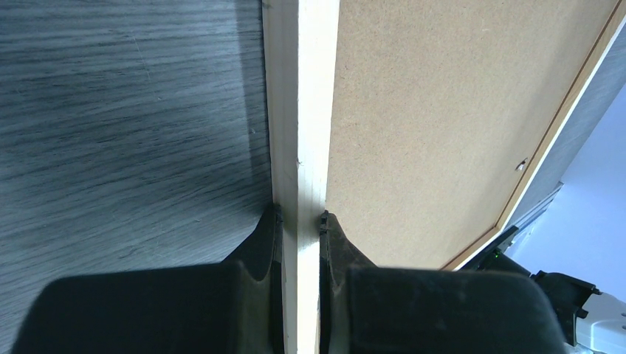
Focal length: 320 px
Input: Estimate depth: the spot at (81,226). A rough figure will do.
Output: ~4in
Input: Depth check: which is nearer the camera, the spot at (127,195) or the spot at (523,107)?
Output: the spot at (127,195)
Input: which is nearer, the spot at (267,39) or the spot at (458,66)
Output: the spot at (267,39)
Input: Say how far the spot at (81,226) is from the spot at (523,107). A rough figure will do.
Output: ~13in
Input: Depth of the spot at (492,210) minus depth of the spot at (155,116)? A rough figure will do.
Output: ~12in
